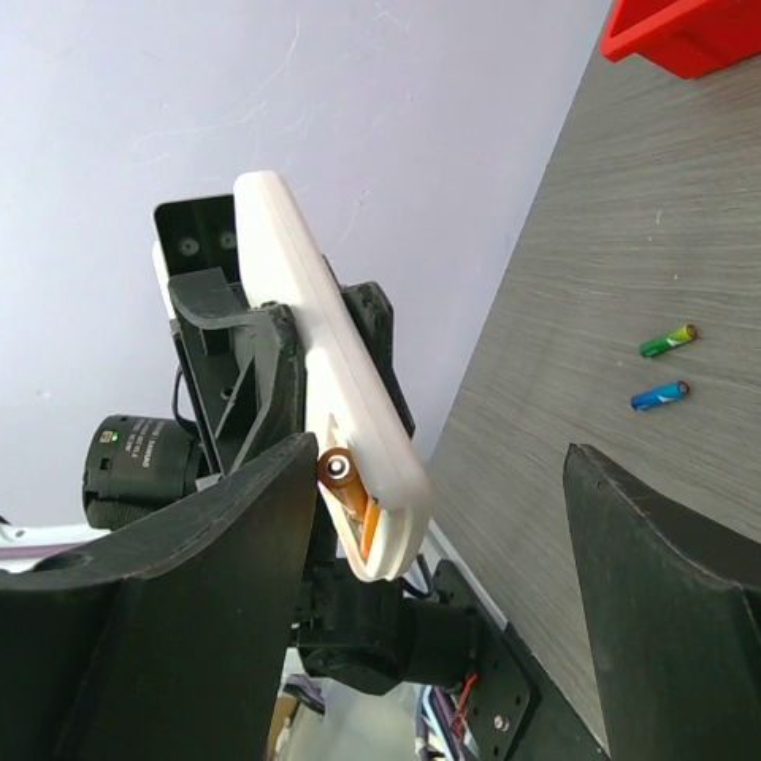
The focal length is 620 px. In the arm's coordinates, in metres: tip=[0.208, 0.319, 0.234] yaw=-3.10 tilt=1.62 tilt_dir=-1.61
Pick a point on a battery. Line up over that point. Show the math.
Battery: at (673, 392)
Going straight down, the gripper lands at: (439, 454)
Offset right in the picture ≈ -0.071 m (measured parallel to the ground, though from here the point appears right of the landing spot)
Offset up in the picture ≈ 0.176 m
Picture right, in the arm's axes = (cos(yaw), sin(yaw)) = (cos(-3.10), sin(-3.10)) = (-0.999, -0.042)
Picture up, in the arm's axes = (-sin(yaw), cos(yaw)) = (0.042, -0.999)
Move = offset right * picture right + offset up * picture up = -0.071 * (-0.999, -0.042) + 0.176 * (0.042, -0.999) = (0.078, -0.173) m
New position = tip + move = (0.208, 0.319) + (0.078, -0.173) = (0.286, 0.146) m
Length of the move = sqrt(0.078^2 + (-0.173)^2) = 0.190 m
Lined up before moving (within 0.02 m)? 0.190 >= 0.02, so no
